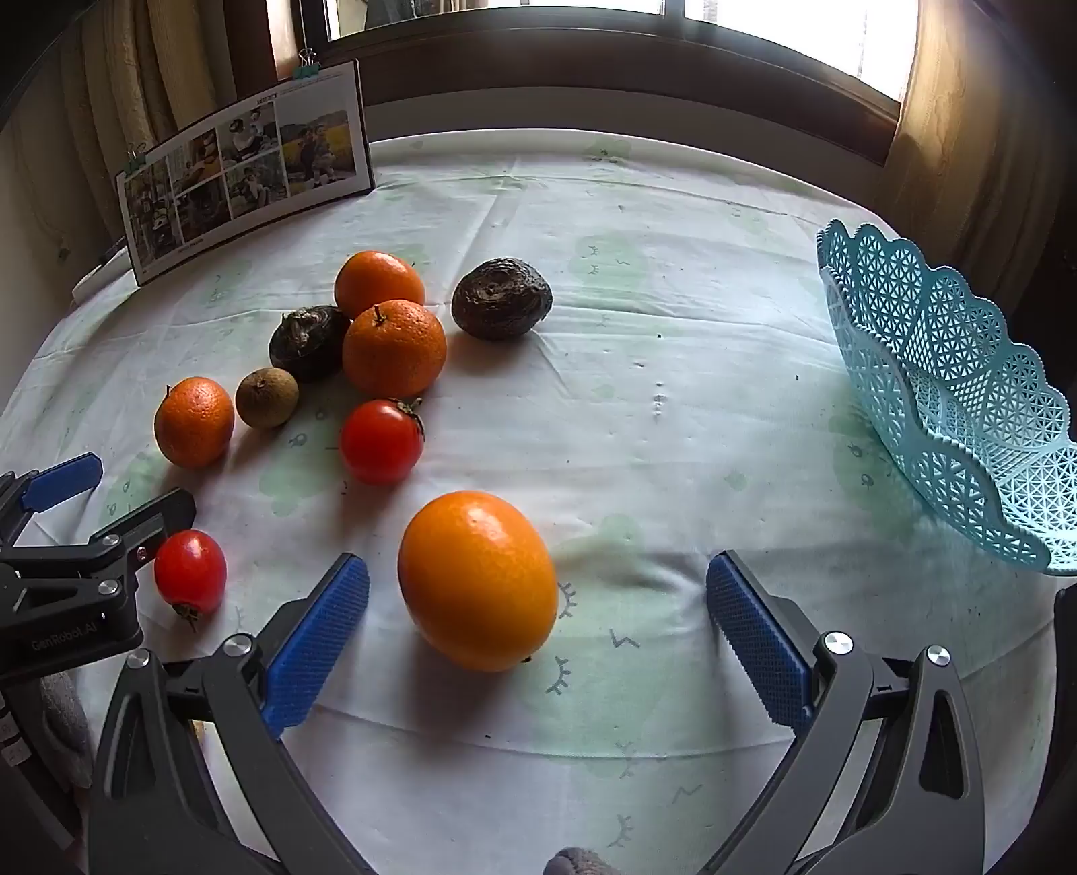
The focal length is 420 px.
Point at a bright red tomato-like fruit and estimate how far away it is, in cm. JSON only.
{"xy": [383, 433], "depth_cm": 12.0}
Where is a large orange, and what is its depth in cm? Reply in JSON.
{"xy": [371, 278], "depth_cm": 15.4}
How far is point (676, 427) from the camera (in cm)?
14.3
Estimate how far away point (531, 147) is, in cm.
33.9
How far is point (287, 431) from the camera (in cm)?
14.6
